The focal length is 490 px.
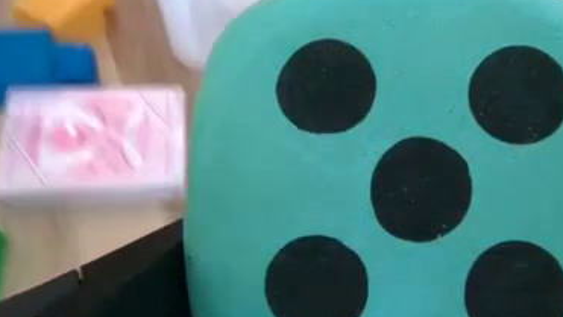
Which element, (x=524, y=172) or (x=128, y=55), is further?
(x=128, y=55)

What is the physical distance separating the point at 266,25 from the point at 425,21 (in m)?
0.026

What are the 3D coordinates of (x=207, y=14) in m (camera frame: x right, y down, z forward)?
(-0.039, -0.078, 0.277)

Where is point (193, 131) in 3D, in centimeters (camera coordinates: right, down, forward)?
(-1.4, -0.4, 8.4)

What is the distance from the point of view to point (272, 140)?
8.0 cm

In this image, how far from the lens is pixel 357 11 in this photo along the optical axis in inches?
3.06

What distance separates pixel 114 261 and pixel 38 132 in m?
0.225

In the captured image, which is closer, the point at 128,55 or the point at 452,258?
the point at 452,258

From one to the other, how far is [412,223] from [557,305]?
2.6cm

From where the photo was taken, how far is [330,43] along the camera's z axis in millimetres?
78

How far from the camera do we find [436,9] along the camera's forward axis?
7.5 centimetres

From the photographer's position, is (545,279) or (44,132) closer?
(545,279)

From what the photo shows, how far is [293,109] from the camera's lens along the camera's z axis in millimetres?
79

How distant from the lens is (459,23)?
0.074 metres

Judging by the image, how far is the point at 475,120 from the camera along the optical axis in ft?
0.242

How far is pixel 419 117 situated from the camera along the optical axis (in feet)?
0.248

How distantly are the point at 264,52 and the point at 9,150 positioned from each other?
0.783 ft

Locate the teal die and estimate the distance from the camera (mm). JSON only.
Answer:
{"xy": [415, 194], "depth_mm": 76}
